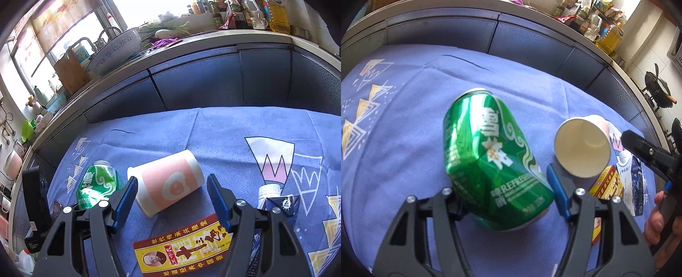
Relative to the spot at column 159, row 197, the spot at column 91, row 138 is further back by 28.0 cm.
The distance from the camera to the toppled paper cup at column 168, row 187 is 14.2 cm.
When the spot at column 163, row 146 and the spot at column 159, row 64 are compared by camera distance, the farther is the spot at column 159, row 64.
The camera sees the spot at column 137, row 122 at a depth of 35.9 cm.
The spot at column 211, row 98 sits 54.5 cm from the camera.
The z-distance from the camera to the spot at column 160, row 167 is 15.3 cm.
